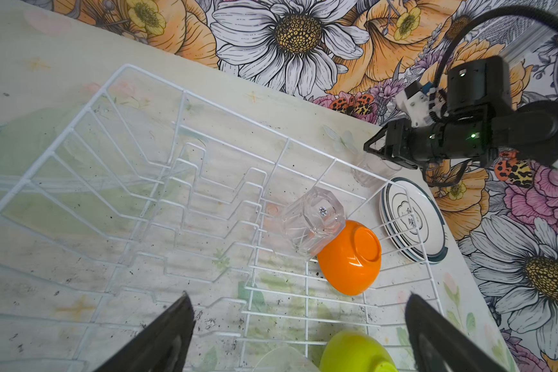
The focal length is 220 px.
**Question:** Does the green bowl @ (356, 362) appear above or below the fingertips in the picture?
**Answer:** below

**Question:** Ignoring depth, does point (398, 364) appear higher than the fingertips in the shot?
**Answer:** no

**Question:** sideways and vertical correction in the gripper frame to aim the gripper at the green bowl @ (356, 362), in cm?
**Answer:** 6.5 cm to the right / 18.9 cm down

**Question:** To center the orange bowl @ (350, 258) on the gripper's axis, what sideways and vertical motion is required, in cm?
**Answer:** 7.5 cm to the right / 13.9 cm down

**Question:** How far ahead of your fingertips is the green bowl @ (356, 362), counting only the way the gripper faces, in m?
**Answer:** 0.073 m

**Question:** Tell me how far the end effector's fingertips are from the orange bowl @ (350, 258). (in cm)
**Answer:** 23.5 cm

